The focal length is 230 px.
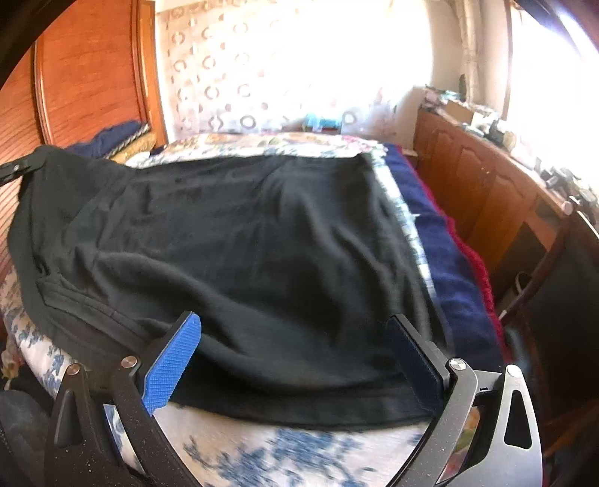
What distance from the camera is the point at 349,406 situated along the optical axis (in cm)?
10.8

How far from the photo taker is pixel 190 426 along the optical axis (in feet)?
0.32

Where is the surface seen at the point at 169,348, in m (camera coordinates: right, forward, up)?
(-0.048, 0.075, -0.039)

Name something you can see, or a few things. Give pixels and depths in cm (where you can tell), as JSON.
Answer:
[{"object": "black garment", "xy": [240, 239], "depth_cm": 20.6}, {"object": "bed", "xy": [262, 450]}]

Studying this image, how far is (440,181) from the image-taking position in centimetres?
141.2

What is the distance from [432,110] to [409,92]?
0.953 ft

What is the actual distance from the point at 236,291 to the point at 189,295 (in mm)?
37

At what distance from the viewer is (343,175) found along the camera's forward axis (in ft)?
0.92

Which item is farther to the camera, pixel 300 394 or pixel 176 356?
pixel 300 394

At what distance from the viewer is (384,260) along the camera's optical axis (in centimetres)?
16.7

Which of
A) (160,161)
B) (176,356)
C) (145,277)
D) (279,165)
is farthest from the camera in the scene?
(160,161)

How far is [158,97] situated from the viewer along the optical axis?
1.64m

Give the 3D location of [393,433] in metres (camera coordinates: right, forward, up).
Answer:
(0.059, 0.094, -0.109)

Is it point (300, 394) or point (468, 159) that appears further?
point (468, 159)

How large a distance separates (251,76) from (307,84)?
19.77 inches

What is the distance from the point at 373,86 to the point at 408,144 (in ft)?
2.10

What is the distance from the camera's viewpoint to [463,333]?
1.205 feet

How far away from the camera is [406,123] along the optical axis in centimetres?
170.9
